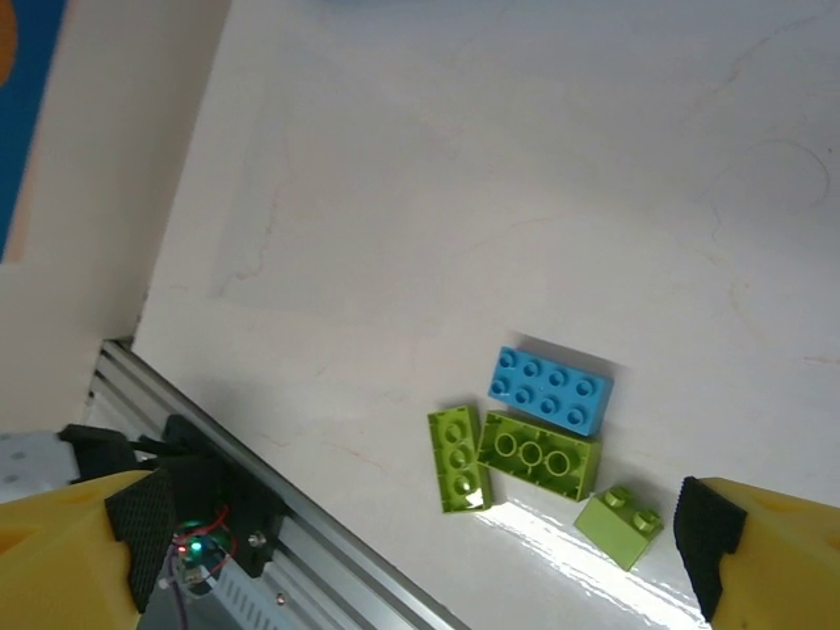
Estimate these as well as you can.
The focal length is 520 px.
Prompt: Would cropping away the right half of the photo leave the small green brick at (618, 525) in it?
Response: no

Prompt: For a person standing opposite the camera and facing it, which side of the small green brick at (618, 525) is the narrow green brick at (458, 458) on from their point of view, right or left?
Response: right

